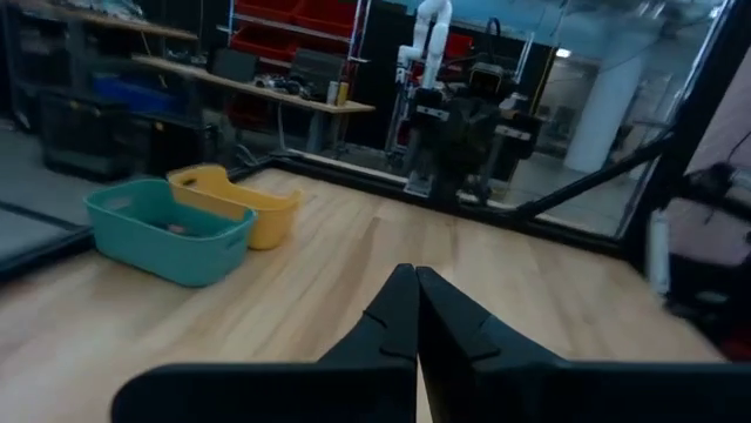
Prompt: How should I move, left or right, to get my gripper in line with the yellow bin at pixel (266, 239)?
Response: left

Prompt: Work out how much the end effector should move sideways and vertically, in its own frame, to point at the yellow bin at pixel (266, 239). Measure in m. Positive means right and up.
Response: [-0.148, -0.130]

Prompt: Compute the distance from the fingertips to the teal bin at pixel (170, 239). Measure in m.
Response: 0.312

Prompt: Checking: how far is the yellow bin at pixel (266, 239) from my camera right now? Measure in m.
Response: 0.466

